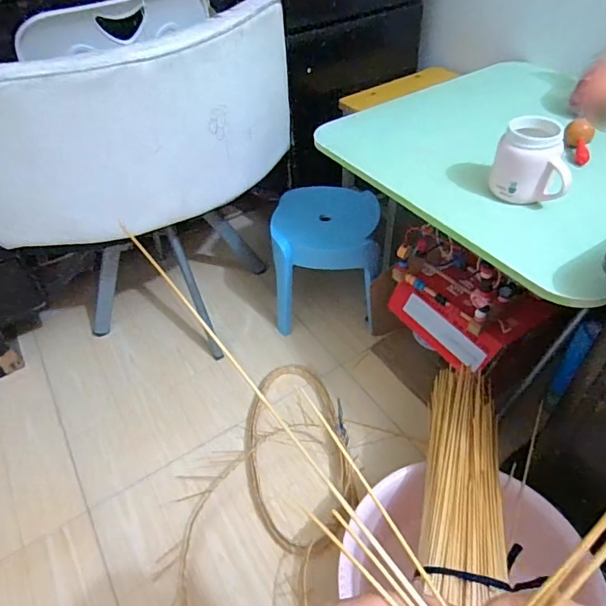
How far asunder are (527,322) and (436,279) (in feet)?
0.62

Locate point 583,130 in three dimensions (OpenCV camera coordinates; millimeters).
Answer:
(439, -269, 728)

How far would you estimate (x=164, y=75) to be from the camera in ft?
2.30

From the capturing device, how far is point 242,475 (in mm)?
882

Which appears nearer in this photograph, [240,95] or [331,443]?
[240,95]

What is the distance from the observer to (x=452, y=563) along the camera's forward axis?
597mm

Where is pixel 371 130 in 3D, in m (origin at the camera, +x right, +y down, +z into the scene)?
(0.126, -0.318, 0.857)

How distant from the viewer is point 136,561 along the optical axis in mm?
784

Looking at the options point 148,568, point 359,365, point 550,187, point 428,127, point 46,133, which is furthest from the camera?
point 359,365

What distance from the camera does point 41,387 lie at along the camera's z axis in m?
1.05

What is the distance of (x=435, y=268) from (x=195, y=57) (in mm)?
587

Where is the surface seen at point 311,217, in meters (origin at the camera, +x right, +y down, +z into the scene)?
(0.020, -0.194, 1.064)

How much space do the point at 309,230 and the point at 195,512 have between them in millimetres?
621

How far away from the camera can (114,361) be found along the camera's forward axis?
3.620 ft

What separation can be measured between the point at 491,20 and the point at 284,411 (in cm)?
98.5

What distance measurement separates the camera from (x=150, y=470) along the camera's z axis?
906mm

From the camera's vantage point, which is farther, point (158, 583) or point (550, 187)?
point (158, 583)

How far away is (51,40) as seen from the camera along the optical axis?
728 millimetres

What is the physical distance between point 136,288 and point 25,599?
28.86 inches

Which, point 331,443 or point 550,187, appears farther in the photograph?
point 331,443

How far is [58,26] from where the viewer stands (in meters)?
0.72

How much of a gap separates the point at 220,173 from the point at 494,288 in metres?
0.56

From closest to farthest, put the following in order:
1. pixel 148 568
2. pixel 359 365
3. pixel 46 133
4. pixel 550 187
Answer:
pixel 550 187, pixel 46 133, pixel 148 568, pixel 359 365
